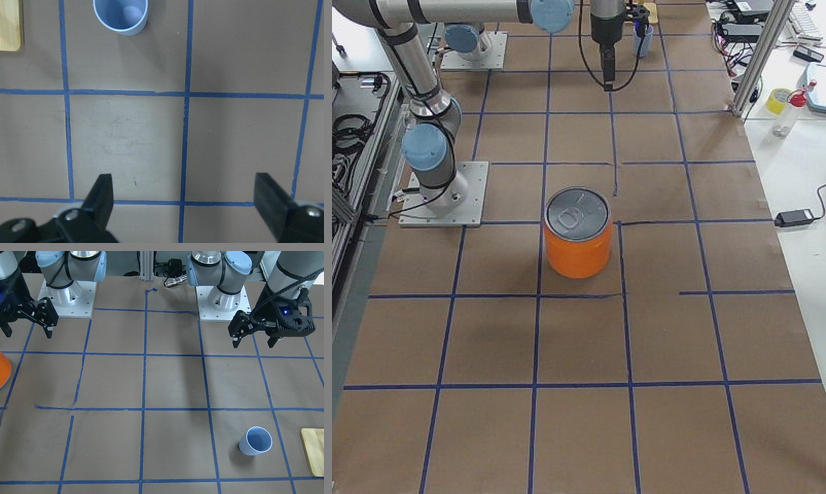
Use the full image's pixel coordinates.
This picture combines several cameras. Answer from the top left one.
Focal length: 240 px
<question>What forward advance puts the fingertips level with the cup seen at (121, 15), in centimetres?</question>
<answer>Around 31.9 centimetres.</answer>
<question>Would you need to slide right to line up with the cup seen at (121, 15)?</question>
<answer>No.</answer>
